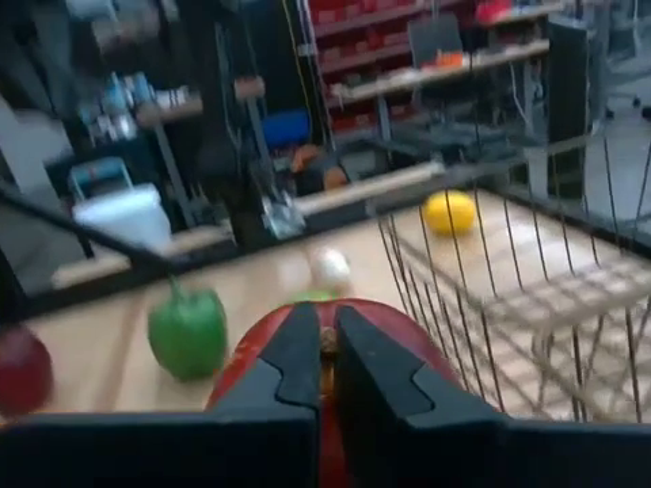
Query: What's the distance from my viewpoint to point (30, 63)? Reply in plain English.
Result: About 10.4 inches from the camera.
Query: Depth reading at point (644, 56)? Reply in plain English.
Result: About 144.9 inches from the camera.
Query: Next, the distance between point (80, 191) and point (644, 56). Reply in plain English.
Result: It comes to 169.4 inches.
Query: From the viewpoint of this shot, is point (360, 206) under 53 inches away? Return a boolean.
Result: True
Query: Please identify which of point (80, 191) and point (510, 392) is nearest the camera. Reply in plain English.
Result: Point (510, 392) is the nearer one.
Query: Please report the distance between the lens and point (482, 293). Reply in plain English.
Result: Estimated at 18.1 inches.
